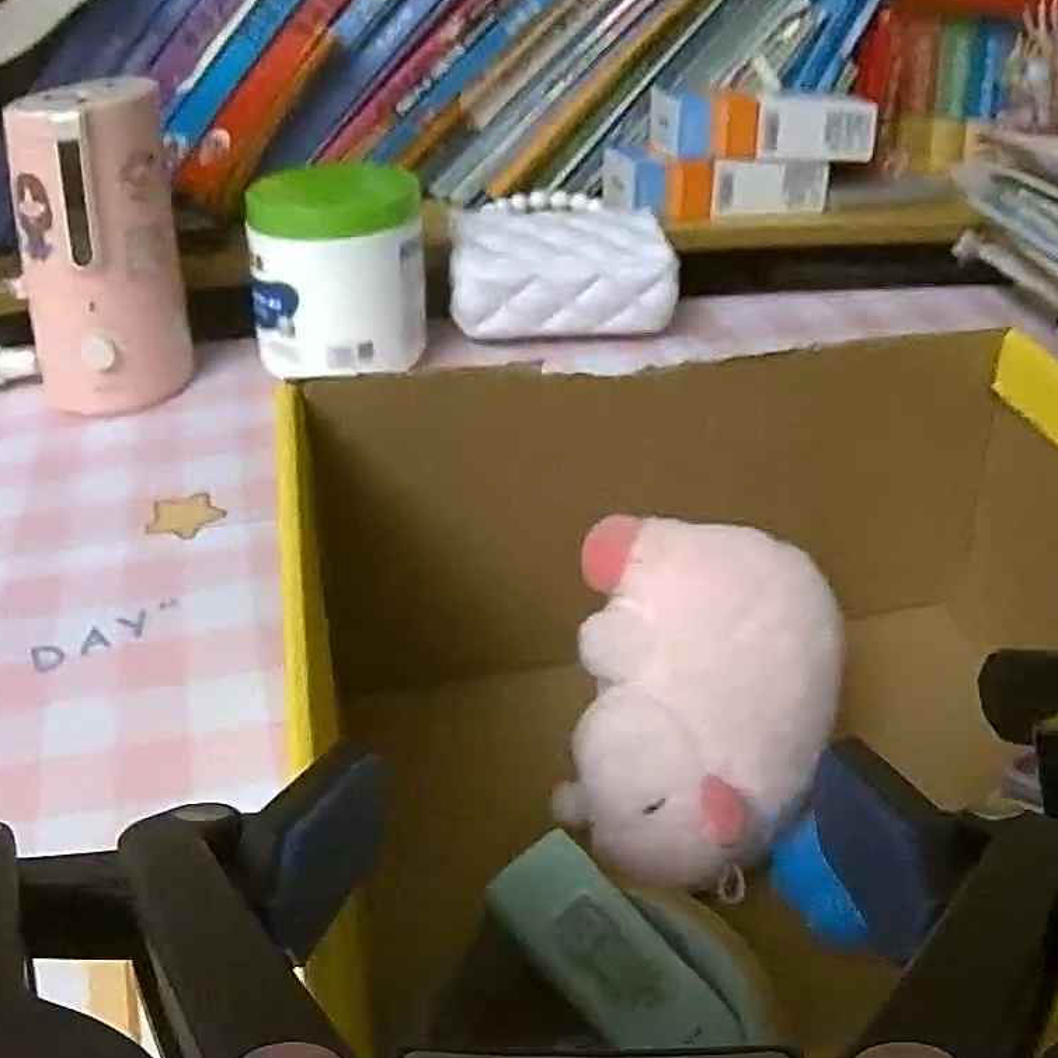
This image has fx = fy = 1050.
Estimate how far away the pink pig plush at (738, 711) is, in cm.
28.4
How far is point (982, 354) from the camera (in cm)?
34.1
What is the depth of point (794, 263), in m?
0.738
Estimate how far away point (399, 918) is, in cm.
27.3
